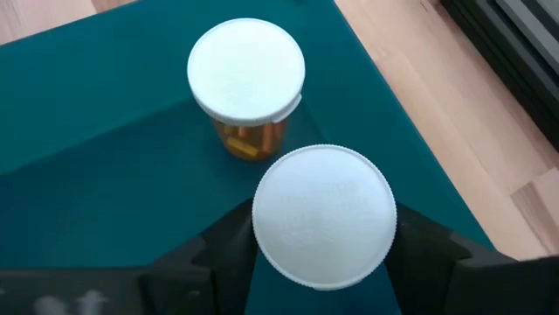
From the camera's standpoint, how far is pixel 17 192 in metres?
0.155

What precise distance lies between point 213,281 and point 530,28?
0.813ft

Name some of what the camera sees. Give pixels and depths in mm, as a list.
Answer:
- white-capped bottle (324, 217): 85 mm

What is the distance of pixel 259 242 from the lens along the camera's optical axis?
8.5 cm

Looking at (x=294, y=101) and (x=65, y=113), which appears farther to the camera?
(x=65, y=113)

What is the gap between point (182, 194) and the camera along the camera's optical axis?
0.532 feet

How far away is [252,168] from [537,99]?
0.196 metres

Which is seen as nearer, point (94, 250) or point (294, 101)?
point (294, 101)

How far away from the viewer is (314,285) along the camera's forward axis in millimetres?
80

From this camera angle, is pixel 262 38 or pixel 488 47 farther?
pixel 488 47

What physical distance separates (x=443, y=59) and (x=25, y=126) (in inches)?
10.23

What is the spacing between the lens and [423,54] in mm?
203

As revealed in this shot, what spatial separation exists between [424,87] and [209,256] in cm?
18.9

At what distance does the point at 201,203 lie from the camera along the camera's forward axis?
162mm

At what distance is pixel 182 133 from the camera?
17.1cm

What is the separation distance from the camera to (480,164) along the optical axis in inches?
7.25

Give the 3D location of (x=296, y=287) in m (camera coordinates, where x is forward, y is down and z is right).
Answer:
(0.154, 0.071, 0.007)

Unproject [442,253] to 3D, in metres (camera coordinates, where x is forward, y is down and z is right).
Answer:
(0.064, 0.022, 0.036)
